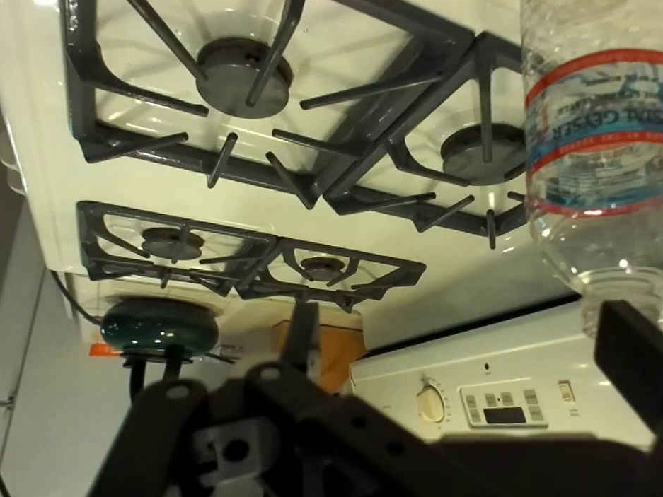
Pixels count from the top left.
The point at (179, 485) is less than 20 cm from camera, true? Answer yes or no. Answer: yes
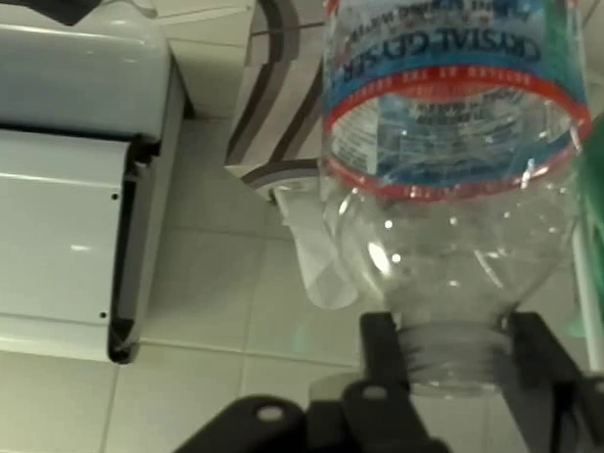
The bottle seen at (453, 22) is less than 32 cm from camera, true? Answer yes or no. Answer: yes
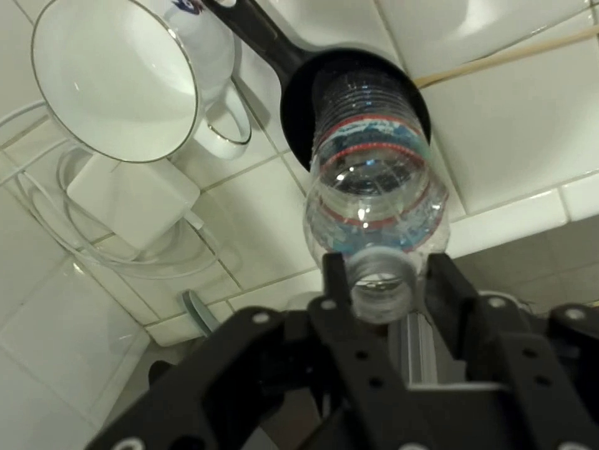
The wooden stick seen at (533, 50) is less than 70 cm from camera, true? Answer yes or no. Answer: yes
